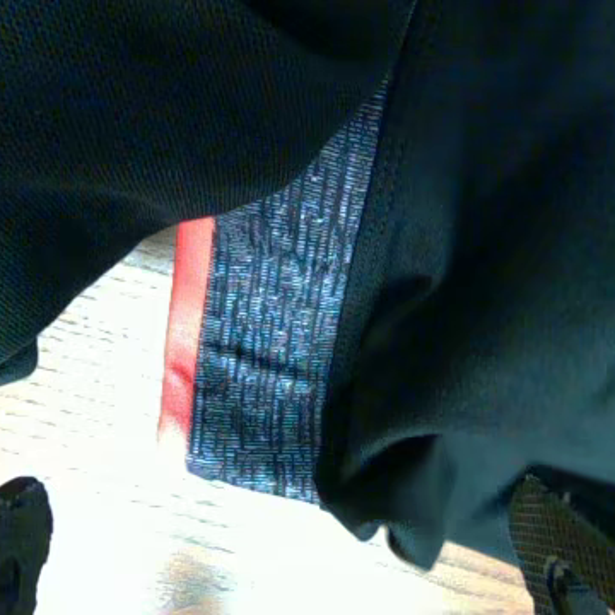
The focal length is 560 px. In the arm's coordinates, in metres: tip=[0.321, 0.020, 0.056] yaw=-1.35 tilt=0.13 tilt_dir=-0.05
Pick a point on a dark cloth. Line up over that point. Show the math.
Dark cloth: at (579, 335)
Where the gripper would land: (271, 364)
Gap right in the image ≈ 0.078 m
Gap up in the image ≈ 0.012 m
Image right, in the arm's axes = (cos(yaw), sin(yaw)) = (cos(-1.35), sin(-1.35)) = (0.219, -0.976)
Image up, in the arm's axes = (-sin(yaw), cos(yaw)) = (0.976, 0.219)
Move = gap right × image right + gap up × image up = 0.078 × (0.219, -0.976) + 0.012 × (0.976, 0.219) = (0.029, -0.073) m
Goal = tip + move = (0.321, 0.020) + (0.029, -0.073) = (0.350, -0.053) m
Length of the move = √(0.029² + (-0.073)²) = 0.079 m
Lined up to begin with (within 0.02 m)? 0.079 ≥ 0.02, so no
